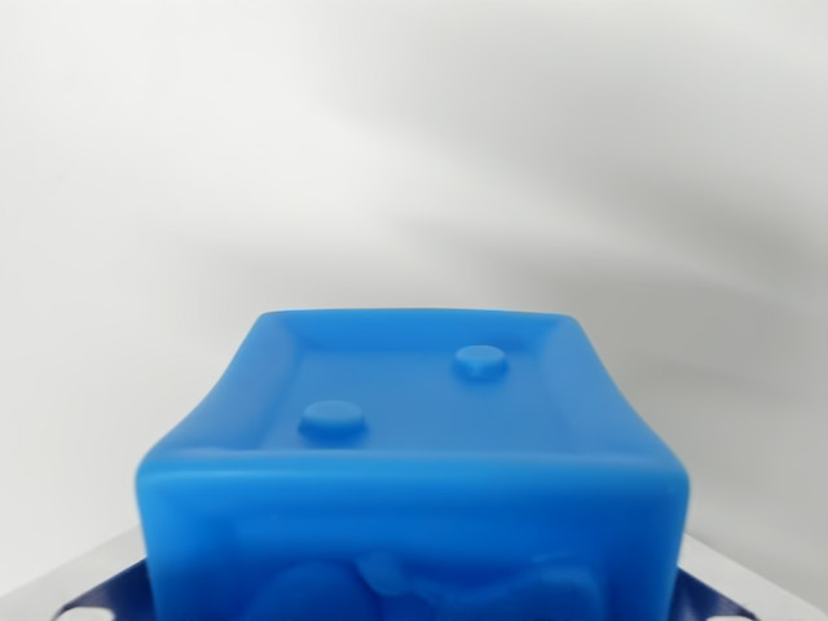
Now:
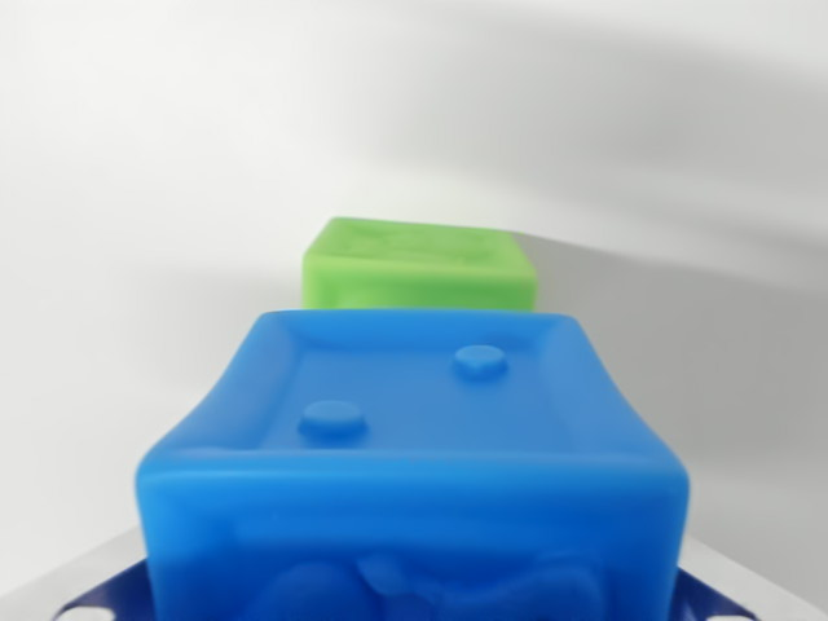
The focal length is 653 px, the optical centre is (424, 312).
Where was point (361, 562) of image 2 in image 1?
moved
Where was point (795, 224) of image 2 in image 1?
out of view
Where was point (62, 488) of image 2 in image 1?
out of view
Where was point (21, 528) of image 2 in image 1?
out of view
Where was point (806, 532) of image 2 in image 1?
out of view
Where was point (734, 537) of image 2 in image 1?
out of view
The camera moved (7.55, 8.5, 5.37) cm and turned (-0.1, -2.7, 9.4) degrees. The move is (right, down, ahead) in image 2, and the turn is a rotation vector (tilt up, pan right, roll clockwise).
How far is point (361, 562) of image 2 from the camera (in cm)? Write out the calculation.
Match in image 1: it moved, so can't triangulate
Estimated depth: about 7.3 cm
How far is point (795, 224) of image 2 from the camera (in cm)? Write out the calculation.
Match in image 1: out of view, so can't triangulate
Estimated depth: about 18.9 cm
